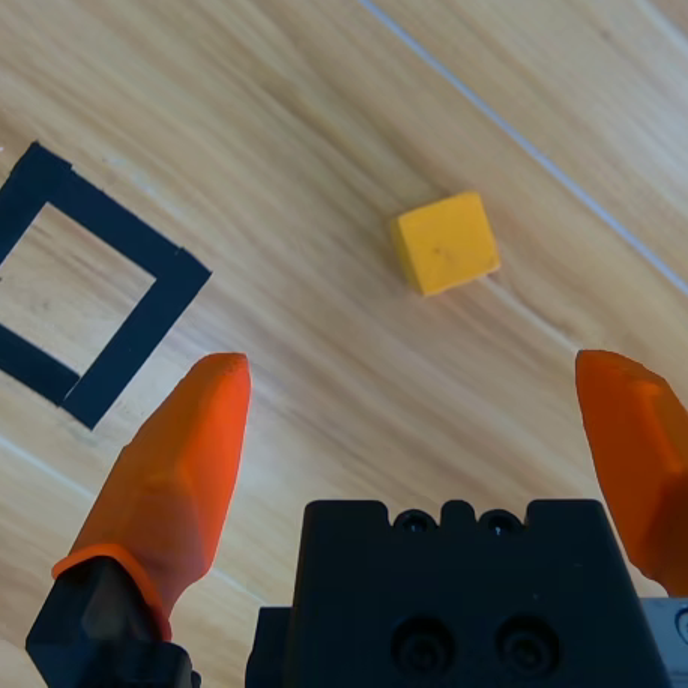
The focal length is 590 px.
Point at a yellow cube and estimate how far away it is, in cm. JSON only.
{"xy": [445, 244], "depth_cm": 27.5}
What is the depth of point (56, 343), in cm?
29.2
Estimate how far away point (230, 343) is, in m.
0.304
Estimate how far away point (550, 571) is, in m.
0.073
